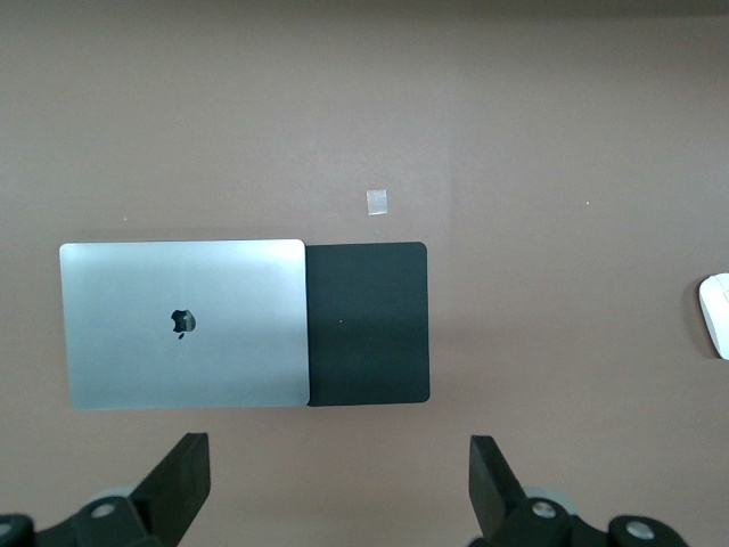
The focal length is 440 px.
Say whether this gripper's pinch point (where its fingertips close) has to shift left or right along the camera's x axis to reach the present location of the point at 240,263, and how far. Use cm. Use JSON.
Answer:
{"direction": "left", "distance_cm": 14.6}

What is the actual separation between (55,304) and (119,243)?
0.119m

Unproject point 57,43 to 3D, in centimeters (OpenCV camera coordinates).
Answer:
(-37.6, -28.4, 53.1)

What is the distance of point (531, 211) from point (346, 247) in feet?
0.773

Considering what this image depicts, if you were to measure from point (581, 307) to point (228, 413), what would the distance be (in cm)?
47.3

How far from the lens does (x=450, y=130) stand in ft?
1.784

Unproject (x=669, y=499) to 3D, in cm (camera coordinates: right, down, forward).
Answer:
(40.0, 29.4, 58.2)

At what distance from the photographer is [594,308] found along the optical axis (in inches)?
22.14

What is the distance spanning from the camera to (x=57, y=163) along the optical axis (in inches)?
21.32

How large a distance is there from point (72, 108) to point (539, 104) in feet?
1.886

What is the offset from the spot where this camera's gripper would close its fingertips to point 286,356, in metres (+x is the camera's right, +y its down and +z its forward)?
(-0.092, 0.035, 0.387)

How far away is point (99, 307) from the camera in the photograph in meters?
0.543

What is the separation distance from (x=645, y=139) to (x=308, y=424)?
1.831ft

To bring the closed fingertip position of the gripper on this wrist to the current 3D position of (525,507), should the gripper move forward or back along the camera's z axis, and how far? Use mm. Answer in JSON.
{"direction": "back", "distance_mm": 59}

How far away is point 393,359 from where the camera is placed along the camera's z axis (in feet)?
1.847

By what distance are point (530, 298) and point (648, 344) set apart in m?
0.168

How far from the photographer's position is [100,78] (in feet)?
1.754

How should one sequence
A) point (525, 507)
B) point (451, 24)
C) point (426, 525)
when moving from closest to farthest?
point (525, 507) < point (451, 24) < point (426, 525)

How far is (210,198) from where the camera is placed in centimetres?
54.7

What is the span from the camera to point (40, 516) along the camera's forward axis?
57.6cm

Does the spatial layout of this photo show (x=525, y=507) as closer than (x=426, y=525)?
Yes

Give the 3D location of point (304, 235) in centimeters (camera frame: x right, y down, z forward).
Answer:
(-7.9, -5.4, 55.2)

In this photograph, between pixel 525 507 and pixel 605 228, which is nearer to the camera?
pixel 525 507

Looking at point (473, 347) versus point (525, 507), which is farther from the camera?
point (473, 347)

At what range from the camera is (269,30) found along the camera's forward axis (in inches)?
20.96

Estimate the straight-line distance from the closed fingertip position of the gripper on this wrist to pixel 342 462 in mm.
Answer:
447

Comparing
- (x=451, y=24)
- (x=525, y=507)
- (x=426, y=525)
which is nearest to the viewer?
(x=525, y=507)
